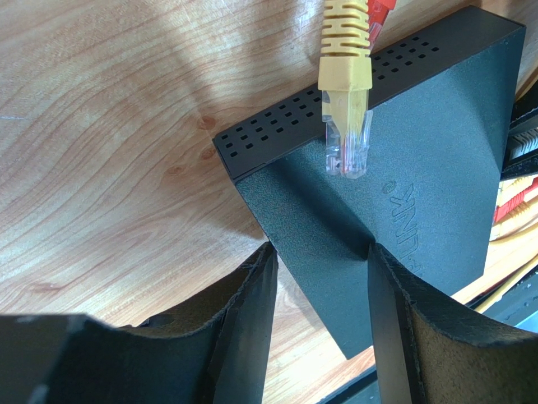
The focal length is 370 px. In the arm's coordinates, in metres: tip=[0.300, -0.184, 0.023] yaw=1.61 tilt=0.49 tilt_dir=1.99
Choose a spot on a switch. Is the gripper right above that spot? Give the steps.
Switch: pixel (398, 194)
Spot straight below the gripper: (322, 251)
Error right in the picture ~ 0.026 m
Error up in the picture ~ 0.027 m
Picture right, in the arm's axes = (cos(yaw), sin(yaw)) = (cos(1.61), sin(1.61)) = (-0.039, 0.999)
Picture up, in the arm's axes = (-sin(yaw), cos(yaw)) = (-0.999, -0.039)
Move = error right * picture right + error up * picture up = 0.026 * (-0.039, 0.999) + 0.027 * (-0.999, -0.039) = (-0.028, 0.025) m
New position = tip + move = (0.300, -0.184) + (-0.028, 0.025) = (0.272, -0.159) m
Length of the move = sqrt((-0.028)**2 + 0.025**2) = 0.038 m
Lined up (within 0.02 m)? 0.038 >= 0.02, so no
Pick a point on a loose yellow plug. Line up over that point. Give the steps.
Loose yellow plug: pixel (345, 125)
Spot straight below the gripper: (322, 251)
Error right in the picture ~ -0.002 m
Error up in the picture ~ 0.066 m
Picture right, in the arm's axes = (cos(yaw), sin(yaw)) = (cos(1.61), sin(1.61)) = (-0.039, 0.999)
Picture up, in the arm's axes = (-sin(yaw), cos(yaw)) = (-0.999, -0.039)
Move = error right * picture right + error up * picture up = -0.002 * (-0.039, 0.999) + 0.066 * (-0.999, -0.039) = (-0.066, -0.005) m
New position = tip + move = (0.300, -0.184) + (-0.066, -0.005) = (0.234, -0.189) m
Length of the move = sqrt((-0.066)**2 + (-0.005)**2) = 0.066 m
Lined up already (within 0.02 m)? 0.066 >= 0.02, so no
